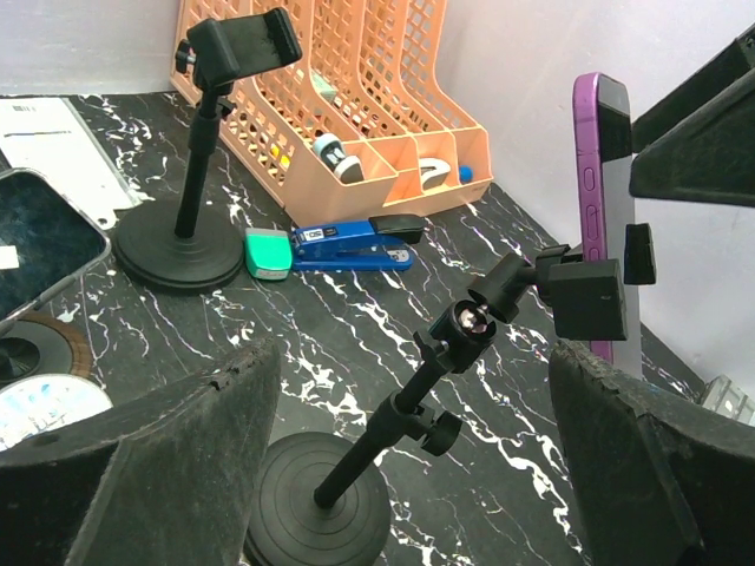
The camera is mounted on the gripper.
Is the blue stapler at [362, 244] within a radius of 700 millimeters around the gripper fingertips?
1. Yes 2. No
1
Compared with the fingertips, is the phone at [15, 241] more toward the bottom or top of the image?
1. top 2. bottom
1
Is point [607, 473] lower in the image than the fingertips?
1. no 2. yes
2
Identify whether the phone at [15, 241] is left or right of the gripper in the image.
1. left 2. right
1
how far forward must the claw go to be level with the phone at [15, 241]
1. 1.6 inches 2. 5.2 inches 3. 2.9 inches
2
